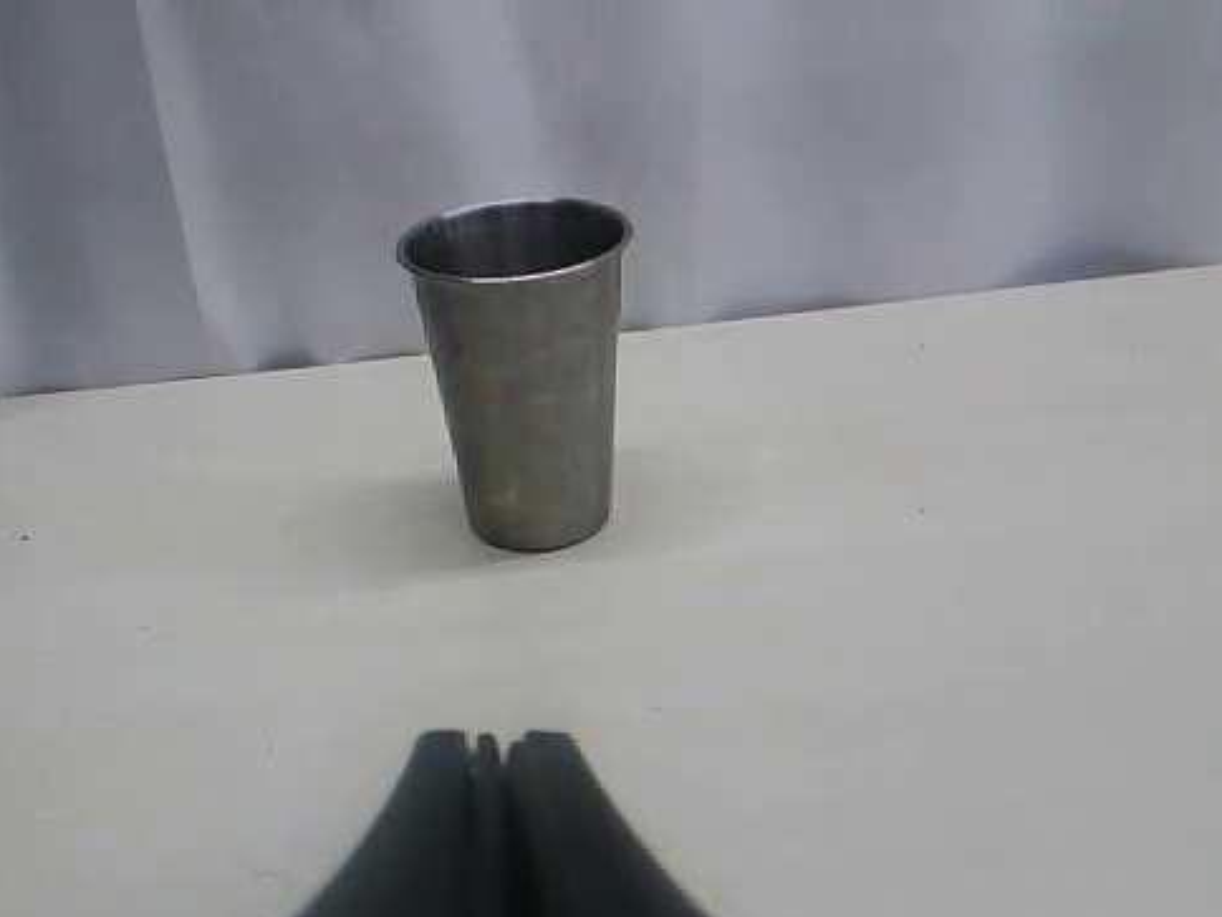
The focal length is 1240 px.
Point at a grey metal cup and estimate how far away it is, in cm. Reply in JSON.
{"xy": [528, 301], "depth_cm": 43.3}
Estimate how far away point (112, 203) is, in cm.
63.4
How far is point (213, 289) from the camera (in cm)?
66.5
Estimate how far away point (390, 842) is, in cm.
9.1
